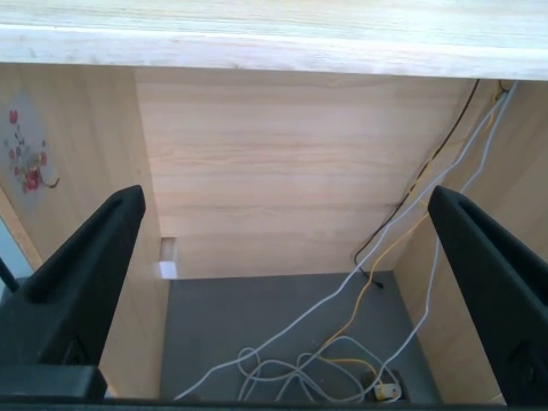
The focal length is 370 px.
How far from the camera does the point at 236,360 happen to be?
98.0 centimetres

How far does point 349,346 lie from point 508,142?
642 mm

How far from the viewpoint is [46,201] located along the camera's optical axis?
32.4 centimetres

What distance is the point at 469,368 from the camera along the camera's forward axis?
889 mm

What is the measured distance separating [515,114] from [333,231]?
0.491 meters

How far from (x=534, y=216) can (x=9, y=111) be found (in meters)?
0.812

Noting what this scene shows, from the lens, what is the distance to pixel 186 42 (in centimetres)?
20.0

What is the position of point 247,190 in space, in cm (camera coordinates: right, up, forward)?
(-6.5, 3.2, 88.2)

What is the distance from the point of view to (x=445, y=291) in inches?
37.84

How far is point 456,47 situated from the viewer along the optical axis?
218 millimetres

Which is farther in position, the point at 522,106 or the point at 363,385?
the point at 363,385

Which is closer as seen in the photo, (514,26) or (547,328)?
(547,328)

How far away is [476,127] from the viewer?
81.8 centimetres

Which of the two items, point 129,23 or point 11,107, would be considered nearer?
point 129,23

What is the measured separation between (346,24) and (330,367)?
95.3 centimetres

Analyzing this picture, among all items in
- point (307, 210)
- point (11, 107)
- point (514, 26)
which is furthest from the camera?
point (307, 210)

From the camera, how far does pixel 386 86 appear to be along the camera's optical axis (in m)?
0.737

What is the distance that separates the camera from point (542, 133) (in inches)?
27.03

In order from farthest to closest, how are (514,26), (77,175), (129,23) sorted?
(77,175), (514,26), (129,23)

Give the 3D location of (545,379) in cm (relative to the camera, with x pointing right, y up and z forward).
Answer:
(5.7, -3.7, 8.0)

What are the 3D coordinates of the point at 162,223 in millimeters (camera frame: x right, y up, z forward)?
(-280, -48, 927)

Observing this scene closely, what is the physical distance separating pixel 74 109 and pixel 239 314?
2.620 ft

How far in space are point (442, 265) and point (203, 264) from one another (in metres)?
0.644
